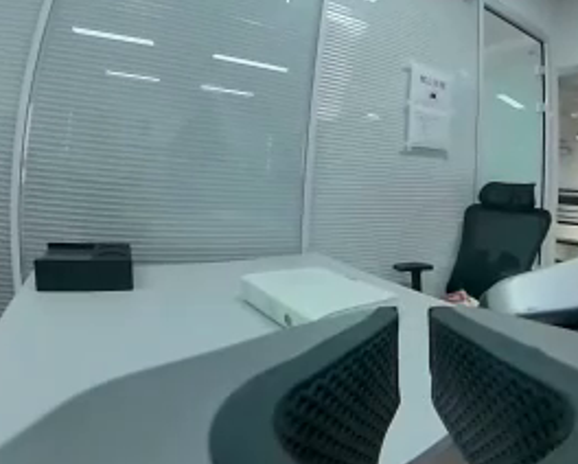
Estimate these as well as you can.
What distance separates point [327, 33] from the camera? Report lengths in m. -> 1.26
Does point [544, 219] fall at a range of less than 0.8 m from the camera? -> Nope.
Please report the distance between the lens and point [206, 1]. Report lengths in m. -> 1.10
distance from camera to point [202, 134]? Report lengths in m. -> 1.21
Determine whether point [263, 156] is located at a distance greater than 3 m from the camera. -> Nope.
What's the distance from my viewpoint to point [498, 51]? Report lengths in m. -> 1.61
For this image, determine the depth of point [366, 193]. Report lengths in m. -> 1.47
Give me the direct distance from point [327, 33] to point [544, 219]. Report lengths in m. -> 1.35
